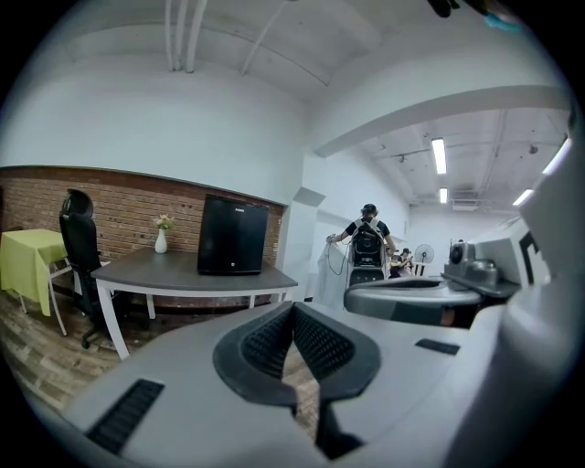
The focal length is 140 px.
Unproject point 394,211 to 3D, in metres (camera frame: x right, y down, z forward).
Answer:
(3.300, -0.685, 3.858)

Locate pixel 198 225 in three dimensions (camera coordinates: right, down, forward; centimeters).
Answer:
(-98.9, -7.9, 130.2)

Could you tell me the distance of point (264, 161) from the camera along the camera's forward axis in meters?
1.517

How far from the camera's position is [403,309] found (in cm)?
6.7

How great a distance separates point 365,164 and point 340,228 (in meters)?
1.709

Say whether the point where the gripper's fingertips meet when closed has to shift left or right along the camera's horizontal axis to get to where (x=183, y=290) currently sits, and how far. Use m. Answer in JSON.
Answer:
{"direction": "left", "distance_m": 0.551}

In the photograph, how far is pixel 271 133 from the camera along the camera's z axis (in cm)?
152.2

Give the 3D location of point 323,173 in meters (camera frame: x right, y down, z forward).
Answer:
(0.411, -0.795, 1.737)

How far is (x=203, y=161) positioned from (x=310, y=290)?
2.320 meters

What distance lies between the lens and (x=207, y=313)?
1447 millimetres

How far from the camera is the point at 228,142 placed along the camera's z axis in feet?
4.176

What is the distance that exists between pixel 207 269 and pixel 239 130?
59.53 inches

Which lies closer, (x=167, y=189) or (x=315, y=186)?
(x=167, y=189)

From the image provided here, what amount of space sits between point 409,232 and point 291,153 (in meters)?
6.131

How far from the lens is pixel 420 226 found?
4547 millimetres

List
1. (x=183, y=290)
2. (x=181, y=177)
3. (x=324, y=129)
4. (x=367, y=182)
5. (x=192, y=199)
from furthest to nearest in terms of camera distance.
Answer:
(x=367, y=182), (x=324, y=129), (x=192, y=199), (x=181, y=177), (x=183, y=290)

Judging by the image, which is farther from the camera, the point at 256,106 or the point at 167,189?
the point at 256,106

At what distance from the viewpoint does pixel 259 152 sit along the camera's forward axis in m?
1.468

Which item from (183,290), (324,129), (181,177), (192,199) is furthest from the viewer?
(324,129)

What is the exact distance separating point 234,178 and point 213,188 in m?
0.258

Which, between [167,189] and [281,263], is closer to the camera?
[167,189]

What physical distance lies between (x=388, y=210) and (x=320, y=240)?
2.855m

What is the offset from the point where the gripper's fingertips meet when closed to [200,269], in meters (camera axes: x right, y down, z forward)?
(-0.567, 0.170, 0.631)

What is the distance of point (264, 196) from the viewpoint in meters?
1.555

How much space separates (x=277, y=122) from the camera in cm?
155.3

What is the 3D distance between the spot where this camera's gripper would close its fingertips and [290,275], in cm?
171.6

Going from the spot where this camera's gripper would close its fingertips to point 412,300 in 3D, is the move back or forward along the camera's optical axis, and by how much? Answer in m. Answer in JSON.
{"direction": "back", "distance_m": 0.044}
